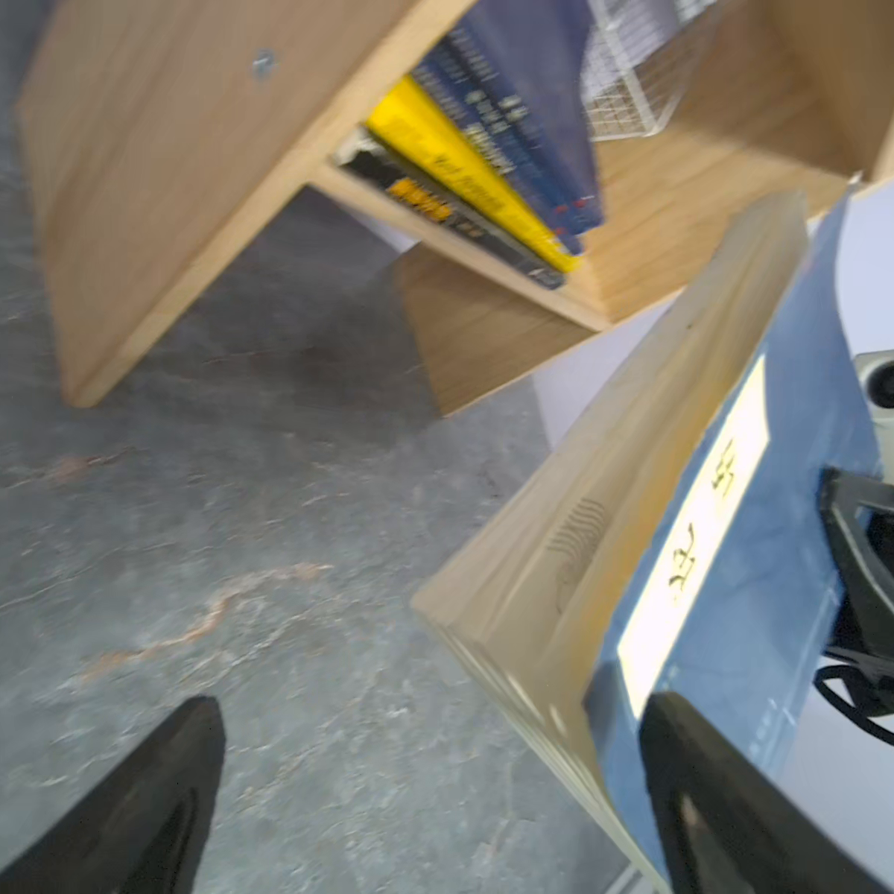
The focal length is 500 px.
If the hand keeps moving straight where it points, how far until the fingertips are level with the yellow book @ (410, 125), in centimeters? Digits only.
15
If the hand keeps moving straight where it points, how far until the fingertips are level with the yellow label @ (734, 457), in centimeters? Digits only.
6
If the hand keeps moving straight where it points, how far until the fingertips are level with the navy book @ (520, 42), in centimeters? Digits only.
21
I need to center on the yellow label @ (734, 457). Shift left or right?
right
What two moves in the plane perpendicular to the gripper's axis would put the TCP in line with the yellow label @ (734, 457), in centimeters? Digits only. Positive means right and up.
[9, 2]
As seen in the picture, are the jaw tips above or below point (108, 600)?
below
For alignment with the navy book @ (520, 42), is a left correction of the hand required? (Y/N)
N
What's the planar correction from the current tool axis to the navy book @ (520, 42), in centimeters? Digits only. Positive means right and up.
[5, 13]
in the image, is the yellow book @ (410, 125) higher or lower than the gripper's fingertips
higher
